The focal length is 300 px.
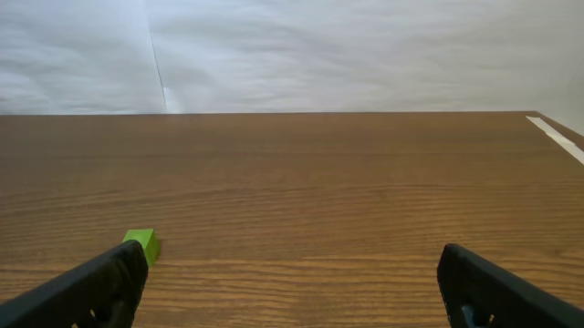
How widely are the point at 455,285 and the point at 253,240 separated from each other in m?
0.26

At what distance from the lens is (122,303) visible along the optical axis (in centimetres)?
8.7

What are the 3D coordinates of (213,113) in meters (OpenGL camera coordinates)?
(-0.163, 0.113, -0.627)

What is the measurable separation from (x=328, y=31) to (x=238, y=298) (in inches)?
18.58

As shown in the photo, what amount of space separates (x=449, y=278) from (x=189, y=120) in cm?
57.6

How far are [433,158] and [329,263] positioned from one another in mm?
283

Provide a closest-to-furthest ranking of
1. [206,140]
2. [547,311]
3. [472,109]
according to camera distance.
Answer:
[547,311] → [206,140] → [472,109]

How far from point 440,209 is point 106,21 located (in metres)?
0.62

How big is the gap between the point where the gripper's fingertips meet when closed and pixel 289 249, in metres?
0.23

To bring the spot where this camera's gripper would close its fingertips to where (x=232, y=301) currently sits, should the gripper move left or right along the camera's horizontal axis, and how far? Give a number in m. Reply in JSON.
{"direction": "left", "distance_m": 0.053}

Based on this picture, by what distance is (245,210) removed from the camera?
1.224ft

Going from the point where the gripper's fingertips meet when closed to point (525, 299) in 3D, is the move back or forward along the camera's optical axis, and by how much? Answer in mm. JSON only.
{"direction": "back", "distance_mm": 34}

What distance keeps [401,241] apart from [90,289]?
0.32 meters

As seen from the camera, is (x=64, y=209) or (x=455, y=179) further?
(x=455, y=179)

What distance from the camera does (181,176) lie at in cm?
43.6

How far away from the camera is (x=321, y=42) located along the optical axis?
55.3 cm

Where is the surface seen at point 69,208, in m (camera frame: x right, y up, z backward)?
(-0.279, -0.052, -0.375)

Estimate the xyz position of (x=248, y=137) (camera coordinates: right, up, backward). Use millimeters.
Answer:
(-75, 54, -537)

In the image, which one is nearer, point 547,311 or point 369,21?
point 547,311

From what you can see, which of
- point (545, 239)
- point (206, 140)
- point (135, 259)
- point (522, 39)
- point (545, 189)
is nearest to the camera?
point (135, 259)

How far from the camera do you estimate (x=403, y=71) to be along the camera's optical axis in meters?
0.59

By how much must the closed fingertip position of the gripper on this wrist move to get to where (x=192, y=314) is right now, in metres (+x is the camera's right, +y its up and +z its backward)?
(-0.086, -0.098, -0.159)

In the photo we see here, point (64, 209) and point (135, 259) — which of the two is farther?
point (64, 209)

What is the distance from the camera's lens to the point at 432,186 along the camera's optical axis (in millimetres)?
417

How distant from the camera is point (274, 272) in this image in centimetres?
29.6

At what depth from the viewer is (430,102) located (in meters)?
0.63

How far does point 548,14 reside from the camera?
53.9cm
